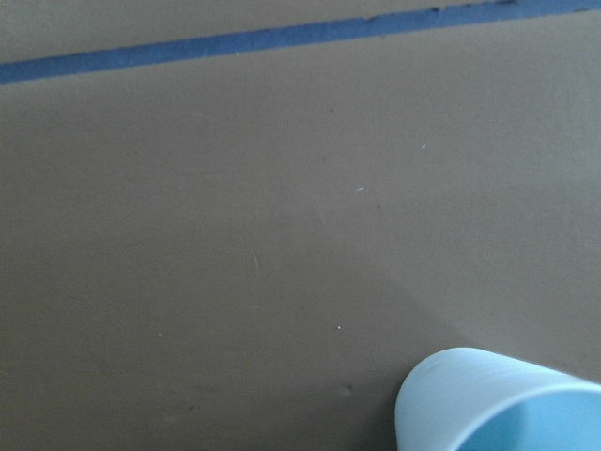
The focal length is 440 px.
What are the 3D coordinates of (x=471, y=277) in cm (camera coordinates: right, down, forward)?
(7.4, 2.2, 19.0)

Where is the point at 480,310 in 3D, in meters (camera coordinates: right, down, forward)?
(0.078, 0.036, 0.189)

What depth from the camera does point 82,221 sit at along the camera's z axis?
19.7 cm

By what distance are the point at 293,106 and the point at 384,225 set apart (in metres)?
0.067

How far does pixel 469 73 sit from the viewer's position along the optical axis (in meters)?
0.196

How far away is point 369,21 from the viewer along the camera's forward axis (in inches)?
7.84

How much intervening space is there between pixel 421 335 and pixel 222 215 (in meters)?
0.102

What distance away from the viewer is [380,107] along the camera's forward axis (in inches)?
7.72

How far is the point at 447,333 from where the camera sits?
0.619ft

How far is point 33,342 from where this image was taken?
19.4 centimetres

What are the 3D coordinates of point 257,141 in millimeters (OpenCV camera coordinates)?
(-19, -39, 197)

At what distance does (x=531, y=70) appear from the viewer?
0.641ft

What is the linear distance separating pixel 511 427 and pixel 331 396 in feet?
0.249

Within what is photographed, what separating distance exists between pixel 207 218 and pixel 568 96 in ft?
0.558

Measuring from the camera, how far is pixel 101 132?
7.83 inches

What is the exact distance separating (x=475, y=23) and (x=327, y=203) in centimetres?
10.6

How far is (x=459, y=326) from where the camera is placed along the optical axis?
0.619ft

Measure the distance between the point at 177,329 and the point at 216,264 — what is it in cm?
3.3
